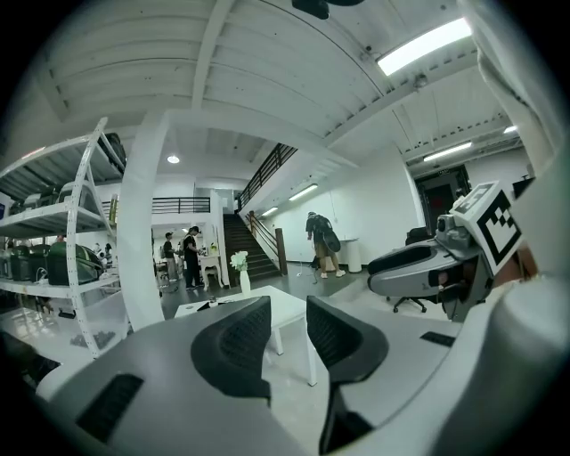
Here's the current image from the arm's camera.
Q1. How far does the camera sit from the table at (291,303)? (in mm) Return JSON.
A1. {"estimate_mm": 813}

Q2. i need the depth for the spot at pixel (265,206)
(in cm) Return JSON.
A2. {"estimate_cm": 519.0}

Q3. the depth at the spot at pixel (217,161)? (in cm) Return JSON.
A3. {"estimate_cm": 551.2}

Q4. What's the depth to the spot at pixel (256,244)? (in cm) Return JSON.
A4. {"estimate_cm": 454.6}

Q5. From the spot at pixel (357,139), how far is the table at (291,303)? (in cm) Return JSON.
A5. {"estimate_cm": 284.0}

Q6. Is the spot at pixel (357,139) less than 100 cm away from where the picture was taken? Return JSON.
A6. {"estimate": false}

